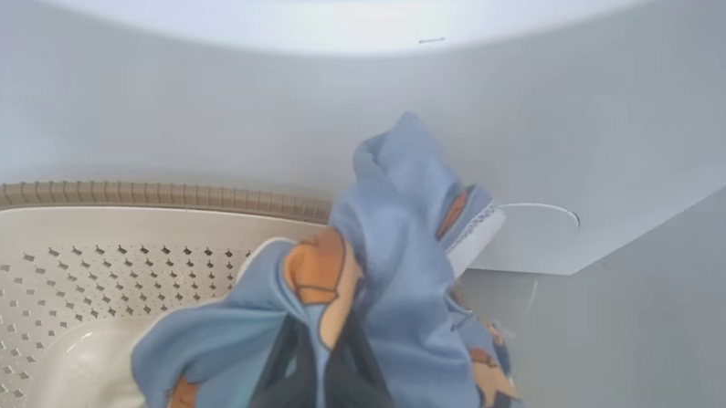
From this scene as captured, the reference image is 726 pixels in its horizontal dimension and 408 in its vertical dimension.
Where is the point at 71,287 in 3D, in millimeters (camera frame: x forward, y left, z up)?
(241, 166, -47)

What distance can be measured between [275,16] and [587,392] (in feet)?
1.138

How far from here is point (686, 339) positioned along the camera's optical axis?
384 millimetres

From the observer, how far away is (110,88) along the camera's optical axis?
179 millimetres

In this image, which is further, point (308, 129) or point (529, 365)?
point (529, 365)

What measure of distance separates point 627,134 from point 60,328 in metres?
0.330

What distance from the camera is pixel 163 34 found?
157mm

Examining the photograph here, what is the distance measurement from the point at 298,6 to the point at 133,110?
88 mm

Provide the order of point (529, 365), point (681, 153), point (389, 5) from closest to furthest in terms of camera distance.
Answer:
point (389, 5), point (681, 153), point (529, 365)

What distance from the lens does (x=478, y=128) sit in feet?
0.697

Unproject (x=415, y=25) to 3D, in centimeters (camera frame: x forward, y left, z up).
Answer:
(16.2, -1.8, 6.2)

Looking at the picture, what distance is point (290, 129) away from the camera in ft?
0.690

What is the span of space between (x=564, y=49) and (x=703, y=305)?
355 millimetres

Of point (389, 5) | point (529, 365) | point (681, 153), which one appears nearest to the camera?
point (389, 5)

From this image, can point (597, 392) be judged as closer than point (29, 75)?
No

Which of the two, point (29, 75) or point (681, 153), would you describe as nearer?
point (29, 75)

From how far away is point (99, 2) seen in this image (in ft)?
0.484

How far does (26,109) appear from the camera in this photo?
0.603 ft

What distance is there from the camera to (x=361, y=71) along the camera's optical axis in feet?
0.589

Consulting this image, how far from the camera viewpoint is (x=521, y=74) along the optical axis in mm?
182

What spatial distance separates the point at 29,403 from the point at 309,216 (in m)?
0.205

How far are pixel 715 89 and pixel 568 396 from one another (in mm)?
244

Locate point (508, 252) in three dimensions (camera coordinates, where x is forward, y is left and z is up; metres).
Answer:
(0.343, -0.108, -0.037)
